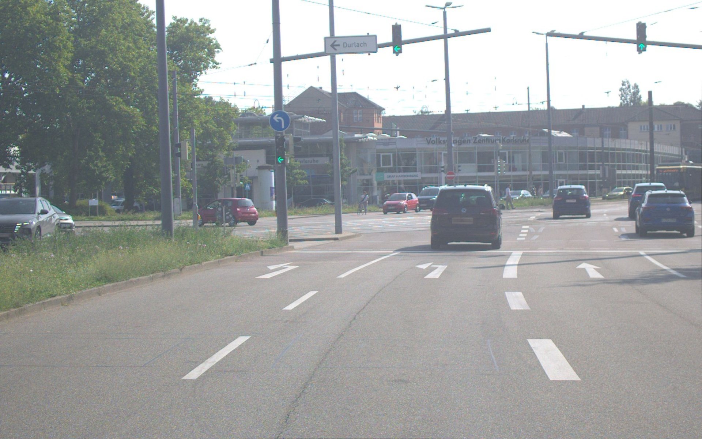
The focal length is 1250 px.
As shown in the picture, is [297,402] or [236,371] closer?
[297,402]

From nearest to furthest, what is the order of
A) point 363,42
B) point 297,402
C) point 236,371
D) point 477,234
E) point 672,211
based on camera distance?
point 297,402 → point 236,371 → point 477,234 → point 363,42 → point 672,211

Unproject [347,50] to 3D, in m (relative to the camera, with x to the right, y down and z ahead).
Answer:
(-0.04, -4.63, 35.45)

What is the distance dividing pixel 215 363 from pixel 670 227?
3206 cm

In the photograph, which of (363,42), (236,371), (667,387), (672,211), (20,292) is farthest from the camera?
(672,211)

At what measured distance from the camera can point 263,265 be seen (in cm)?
2566

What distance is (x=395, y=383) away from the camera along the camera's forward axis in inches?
396

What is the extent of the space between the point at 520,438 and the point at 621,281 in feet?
45.0

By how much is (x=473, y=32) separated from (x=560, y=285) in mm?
16123

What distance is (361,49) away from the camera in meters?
35.4

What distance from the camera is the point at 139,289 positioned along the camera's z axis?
1963 cm

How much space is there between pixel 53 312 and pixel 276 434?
28.0 ft

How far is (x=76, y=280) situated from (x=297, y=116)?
17676 millimetres

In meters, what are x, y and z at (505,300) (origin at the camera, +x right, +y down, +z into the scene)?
(2.23, 1.20, 17.79)

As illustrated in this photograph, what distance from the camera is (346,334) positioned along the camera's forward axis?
44.3 feet

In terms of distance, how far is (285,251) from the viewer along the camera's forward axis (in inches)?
1244

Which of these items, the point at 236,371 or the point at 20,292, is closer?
the point at 236,371

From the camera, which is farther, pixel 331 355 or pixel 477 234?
pixel 477 234

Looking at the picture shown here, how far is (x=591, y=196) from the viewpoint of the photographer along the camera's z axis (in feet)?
195

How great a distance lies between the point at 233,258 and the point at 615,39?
1454 centimetres

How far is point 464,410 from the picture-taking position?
352 inches

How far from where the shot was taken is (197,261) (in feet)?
77.5

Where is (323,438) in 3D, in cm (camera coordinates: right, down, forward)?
(-16, 140, 793)
